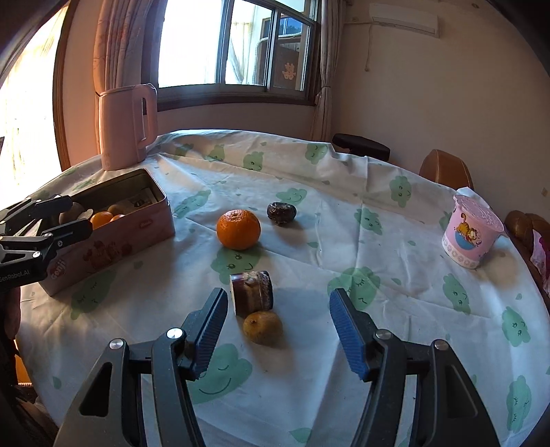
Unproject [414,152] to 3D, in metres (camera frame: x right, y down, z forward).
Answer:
(1.482, -0.918, 1.800)

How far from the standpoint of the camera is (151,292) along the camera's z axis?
6.47 inches

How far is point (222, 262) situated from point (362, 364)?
0.17 metres

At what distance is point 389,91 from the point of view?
1.65 meters

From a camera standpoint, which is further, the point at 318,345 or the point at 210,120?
the point at 210,120

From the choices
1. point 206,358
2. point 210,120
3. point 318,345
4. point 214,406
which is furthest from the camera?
point 210,120

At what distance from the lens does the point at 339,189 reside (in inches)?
13.87

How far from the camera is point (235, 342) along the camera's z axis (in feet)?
0.47

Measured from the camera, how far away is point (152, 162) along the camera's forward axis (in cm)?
42.4

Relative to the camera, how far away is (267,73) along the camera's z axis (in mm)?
1463

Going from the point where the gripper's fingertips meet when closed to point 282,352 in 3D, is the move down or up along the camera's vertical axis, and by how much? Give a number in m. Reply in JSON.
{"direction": "down", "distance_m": 0.048}

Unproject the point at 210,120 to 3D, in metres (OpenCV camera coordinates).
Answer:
(-0.468, -0.810, 1.256)

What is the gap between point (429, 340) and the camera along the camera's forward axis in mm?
142

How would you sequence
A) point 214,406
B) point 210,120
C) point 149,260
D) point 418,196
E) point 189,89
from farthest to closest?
1. point 210,120
2. point 189,89
3. point 418,196
4. point 149,260
5. point 214,406

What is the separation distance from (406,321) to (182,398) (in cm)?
19.3

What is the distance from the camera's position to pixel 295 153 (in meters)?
0.39

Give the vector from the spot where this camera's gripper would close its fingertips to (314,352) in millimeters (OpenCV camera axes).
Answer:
(26, 49, 10)

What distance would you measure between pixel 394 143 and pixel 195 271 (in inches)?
96.33

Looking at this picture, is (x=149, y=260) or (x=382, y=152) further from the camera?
(x=382, y=152)

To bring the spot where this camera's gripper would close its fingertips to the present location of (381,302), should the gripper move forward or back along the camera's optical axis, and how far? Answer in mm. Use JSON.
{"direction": "forward", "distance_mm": 48}

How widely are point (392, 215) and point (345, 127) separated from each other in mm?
2344

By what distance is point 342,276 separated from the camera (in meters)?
0.20

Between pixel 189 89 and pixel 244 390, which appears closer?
pixel 244 390

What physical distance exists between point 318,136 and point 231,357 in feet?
7.85

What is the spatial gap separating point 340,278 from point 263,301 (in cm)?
8.8

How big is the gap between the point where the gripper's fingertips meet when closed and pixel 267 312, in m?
0.03

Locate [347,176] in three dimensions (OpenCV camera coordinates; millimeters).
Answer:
(123, -107, 349)
